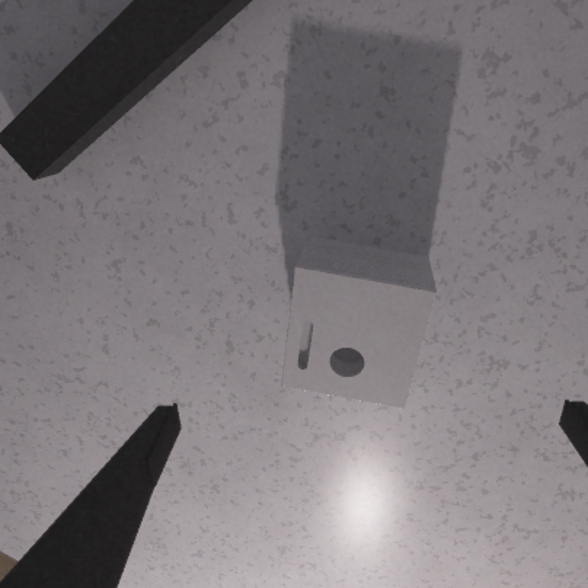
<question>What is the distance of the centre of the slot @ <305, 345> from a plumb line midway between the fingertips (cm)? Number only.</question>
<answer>6</answer>
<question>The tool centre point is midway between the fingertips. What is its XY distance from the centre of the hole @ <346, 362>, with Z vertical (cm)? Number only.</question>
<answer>5</answer>
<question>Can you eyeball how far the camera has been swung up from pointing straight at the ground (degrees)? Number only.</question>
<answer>26</answer>
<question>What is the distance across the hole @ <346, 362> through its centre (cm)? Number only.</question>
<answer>2</answer>
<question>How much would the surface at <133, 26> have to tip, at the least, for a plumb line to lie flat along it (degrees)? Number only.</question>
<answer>90</answer>
